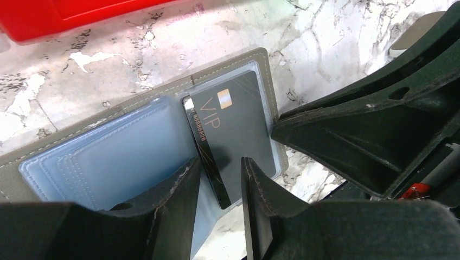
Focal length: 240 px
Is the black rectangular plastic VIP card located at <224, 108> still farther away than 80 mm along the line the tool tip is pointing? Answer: no
